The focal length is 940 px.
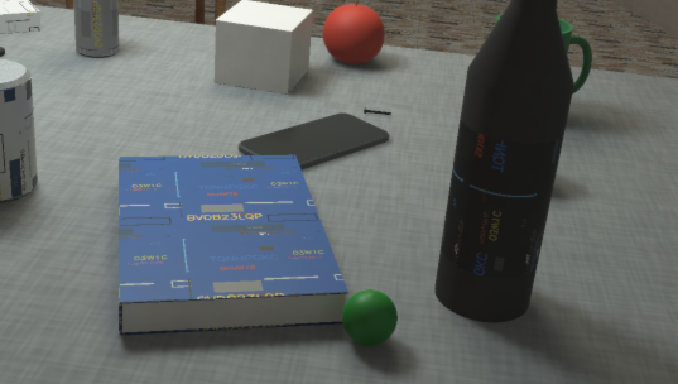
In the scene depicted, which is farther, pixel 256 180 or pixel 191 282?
pixel 256 180

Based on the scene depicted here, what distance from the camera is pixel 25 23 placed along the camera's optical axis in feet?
4.034

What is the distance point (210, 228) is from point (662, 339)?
0.363 m

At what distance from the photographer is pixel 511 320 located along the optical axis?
722 millimetres

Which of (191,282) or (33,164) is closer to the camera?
(191,282)

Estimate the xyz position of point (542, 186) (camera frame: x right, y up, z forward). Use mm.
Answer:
(146, 4, 672)

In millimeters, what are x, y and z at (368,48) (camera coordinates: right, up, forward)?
(37, 184, 1196)

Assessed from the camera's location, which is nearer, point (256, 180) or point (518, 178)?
point (518, 178)

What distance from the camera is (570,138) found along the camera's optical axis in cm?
106.4

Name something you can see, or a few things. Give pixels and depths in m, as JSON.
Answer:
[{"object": "book", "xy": [221, 246], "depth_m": 0.730}, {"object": "ball", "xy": [370, 317], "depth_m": 0.654}, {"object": "bottle", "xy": [509, 139], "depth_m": 0.649}]

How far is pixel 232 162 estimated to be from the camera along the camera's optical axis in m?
0.868

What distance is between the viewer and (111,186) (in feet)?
2.838

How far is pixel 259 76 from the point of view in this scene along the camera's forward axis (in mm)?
1108

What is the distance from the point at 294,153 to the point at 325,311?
28.4 centimetres

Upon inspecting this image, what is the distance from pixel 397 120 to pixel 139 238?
0.420 m

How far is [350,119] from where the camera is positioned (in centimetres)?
103.7

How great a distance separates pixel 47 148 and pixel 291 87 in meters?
0.312

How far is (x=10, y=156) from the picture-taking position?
802 millimetres
